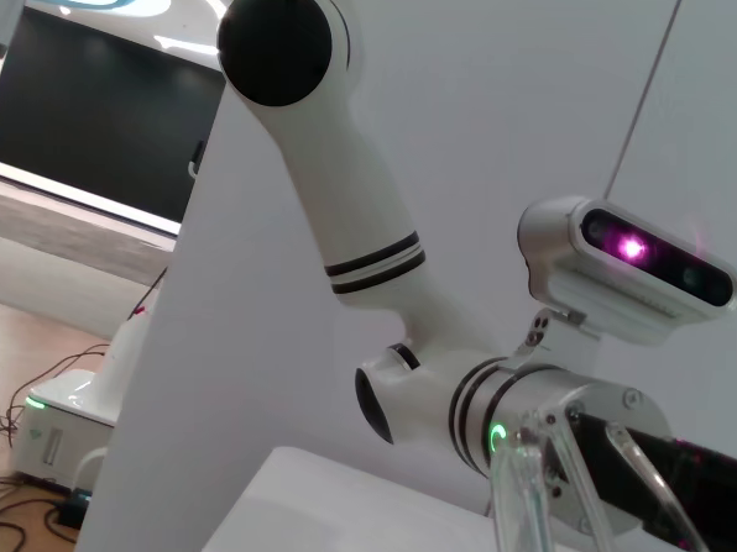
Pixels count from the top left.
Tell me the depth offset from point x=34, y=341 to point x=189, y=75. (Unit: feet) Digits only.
3.4
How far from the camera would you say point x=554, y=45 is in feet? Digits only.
2.1
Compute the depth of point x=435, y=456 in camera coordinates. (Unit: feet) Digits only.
2.3
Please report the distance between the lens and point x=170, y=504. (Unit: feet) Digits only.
2.3
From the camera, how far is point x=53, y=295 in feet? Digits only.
8.7
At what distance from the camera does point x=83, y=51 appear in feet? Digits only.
11.3
